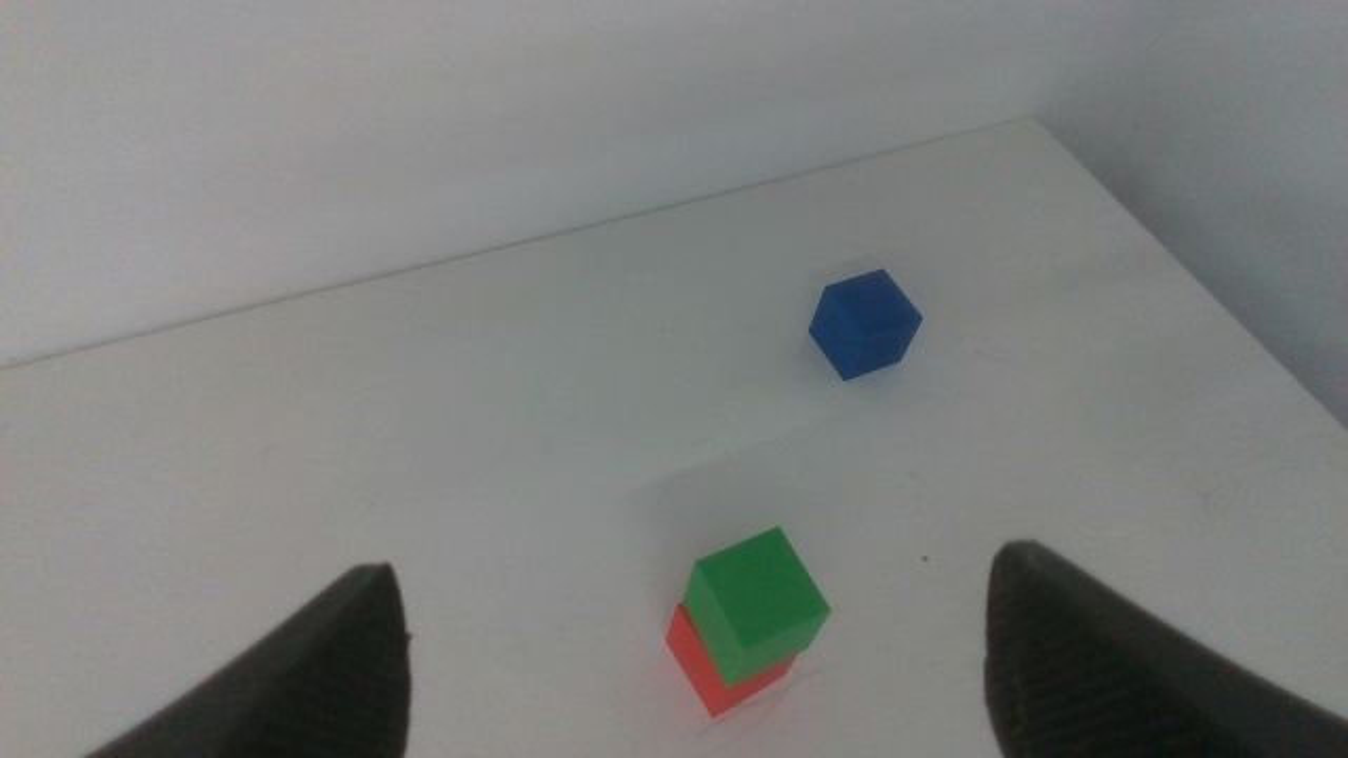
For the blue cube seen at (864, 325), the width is 7.0cm.
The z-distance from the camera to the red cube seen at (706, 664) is 50.4cm.
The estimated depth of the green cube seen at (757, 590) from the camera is 46.2cm.
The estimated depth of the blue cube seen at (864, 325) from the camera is 64.1cm.
